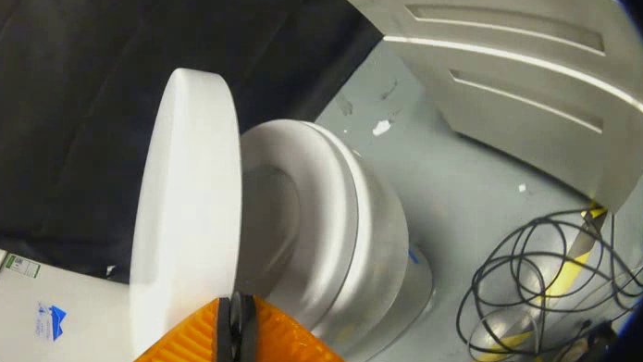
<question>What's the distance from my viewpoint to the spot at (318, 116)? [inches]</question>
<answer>51.3</answer>
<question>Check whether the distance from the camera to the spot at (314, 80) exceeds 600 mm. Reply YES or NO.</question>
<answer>YES</answer>
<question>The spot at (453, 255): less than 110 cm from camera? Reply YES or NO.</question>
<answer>YES</answer>
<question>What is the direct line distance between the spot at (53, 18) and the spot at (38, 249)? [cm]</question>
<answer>109.5</answer>
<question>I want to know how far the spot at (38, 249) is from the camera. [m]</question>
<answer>0.808</answer>
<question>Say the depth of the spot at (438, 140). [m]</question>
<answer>0.795</answer>
